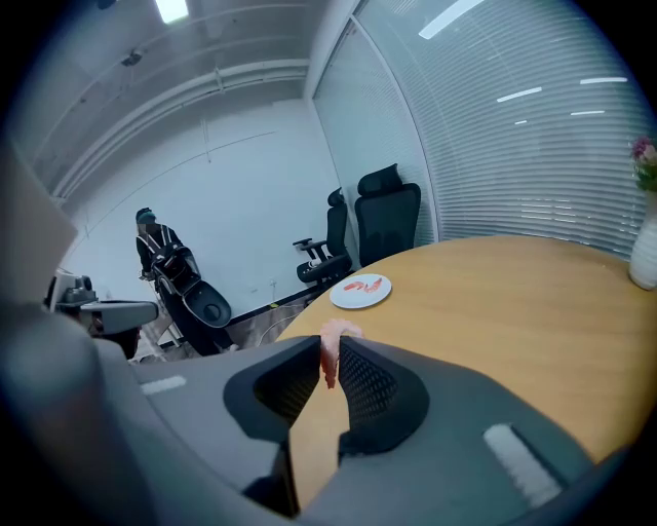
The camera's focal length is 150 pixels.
Q1. Seen from the camera, which is farther off, the spot at 290,257 or the spot at 376,170?
A) the spot at 290,257 B) the spot at 376,170
A1. A

Q2. Seen from the camera, which is farther off, the spot at 371,224 or the spot at 318,126?
A) the spot at 371,224 B) the spot at 318,126
A2. B

Q3. Seen from the camera, which is farther off, the spot at 465,256 or the spot at 305,301?
A) the spot at 465,256 B) the spot at 305,301
A3. B

Q4. Quick one: depth of the spot at 413,279?
A) 80 centimeters B) 53 centimeters C) 120 centimeters D) 35 centimeters
A4. D

